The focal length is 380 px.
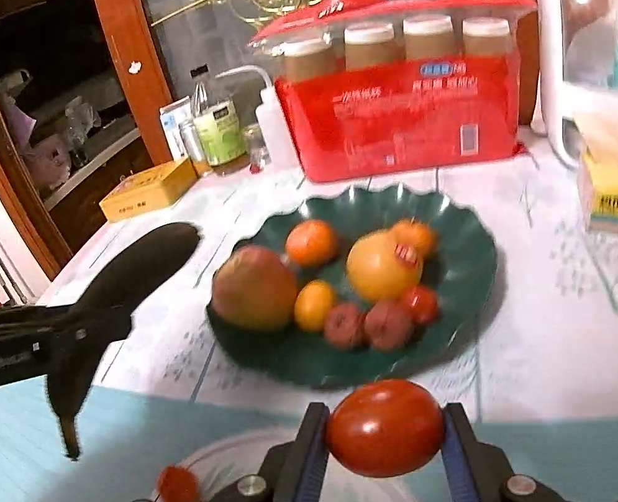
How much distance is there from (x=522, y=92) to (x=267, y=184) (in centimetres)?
43.2

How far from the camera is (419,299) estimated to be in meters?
0.247

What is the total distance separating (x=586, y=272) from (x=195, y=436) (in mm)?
337

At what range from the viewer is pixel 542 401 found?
0.605ft

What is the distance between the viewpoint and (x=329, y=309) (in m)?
0.269

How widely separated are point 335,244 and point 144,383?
212 millimetres

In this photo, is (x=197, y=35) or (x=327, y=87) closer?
(x=327, y=87)

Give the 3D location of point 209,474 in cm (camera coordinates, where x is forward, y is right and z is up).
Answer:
(21.5, -7.3, -14.2)

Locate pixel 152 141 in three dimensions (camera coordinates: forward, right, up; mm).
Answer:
(793, -362, 255)

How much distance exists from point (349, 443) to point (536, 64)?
2.032 feet

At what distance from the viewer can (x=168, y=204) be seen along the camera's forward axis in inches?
24.66

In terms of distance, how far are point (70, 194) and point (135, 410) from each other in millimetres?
1378

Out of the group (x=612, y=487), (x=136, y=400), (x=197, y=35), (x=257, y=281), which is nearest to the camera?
(x=612, y=487)

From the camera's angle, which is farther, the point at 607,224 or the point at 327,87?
the point at 327,87

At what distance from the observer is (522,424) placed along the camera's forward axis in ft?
0.584

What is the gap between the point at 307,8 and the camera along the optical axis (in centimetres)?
39.6

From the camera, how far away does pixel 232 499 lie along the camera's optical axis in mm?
65

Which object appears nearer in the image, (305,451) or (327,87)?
(305,451)

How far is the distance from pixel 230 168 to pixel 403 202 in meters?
0.376

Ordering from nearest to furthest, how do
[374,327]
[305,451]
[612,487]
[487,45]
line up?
[305,451] < [612,487] < [374,327] < [487,45]

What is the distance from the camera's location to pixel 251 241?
1.269ft

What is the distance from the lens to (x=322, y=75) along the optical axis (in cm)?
40.2

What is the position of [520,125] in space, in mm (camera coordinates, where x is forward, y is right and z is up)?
(535, 334, 222)
